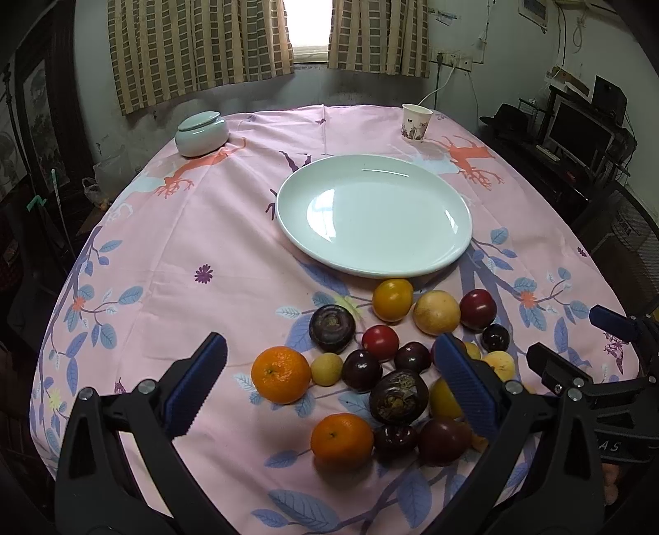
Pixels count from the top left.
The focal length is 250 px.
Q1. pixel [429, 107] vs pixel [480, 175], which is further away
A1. Pixel [429, 107].

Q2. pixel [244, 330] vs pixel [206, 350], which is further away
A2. Pixel [244, 330].

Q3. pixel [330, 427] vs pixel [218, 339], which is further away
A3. Pixel [330, 427].

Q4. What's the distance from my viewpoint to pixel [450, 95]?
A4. Roughly 1016 millimetres.

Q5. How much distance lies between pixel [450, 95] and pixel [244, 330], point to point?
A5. Roughly 1428 millimetres.

